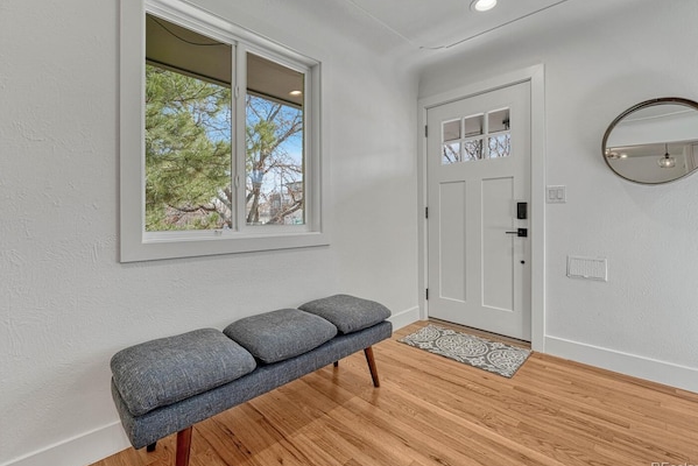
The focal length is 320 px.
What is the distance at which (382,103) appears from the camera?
2833mm

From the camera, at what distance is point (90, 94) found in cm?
142

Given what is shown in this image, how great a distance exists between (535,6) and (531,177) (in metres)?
1.15

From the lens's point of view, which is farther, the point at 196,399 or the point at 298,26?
the point at 298,26

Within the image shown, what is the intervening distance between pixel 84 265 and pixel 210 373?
75 centimetres

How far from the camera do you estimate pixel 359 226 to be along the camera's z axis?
264 cm

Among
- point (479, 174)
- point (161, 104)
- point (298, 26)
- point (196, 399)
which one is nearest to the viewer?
point (196, 399)

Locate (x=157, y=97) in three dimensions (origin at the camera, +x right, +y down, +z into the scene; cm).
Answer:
(-101, -72, 170)

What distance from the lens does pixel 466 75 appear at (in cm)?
281

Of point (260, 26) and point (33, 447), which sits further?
point (260, 26)

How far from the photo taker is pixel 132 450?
59.7 inches

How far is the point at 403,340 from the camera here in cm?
274

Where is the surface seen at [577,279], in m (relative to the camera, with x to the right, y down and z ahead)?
(1.67, 0.33, 2.34)

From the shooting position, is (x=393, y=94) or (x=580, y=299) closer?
(x=580, y=299)

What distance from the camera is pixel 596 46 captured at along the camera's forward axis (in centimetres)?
220

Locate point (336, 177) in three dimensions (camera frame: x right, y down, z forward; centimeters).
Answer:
(-10, -42, 245)

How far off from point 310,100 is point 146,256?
151 centimetres

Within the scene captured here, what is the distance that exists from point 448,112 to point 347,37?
1.12 meters

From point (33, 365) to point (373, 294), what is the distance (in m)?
2.07

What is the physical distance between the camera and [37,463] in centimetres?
132

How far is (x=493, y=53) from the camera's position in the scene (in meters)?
2.64

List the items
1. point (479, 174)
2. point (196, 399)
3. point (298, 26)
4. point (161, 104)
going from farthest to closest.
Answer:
1. point (479, 174)
2. point (298, 26)
3. point (161, 104)
4. point (196, 399)

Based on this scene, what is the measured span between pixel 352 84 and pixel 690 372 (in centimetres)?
294
